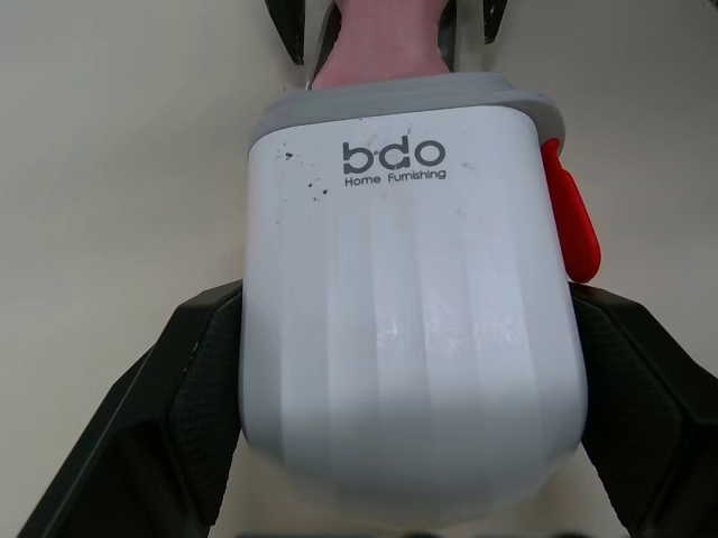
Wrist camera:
The spot at pixel [439, 49]: how much farther than the white lid at pixel [408, 313]?
5.5 cm
Distance of the spot at pixel [204, 467] from the lens?
6.8 cm
Can you tell how far the spot at pixel [456, 303] is from the camera?
7.1 cm
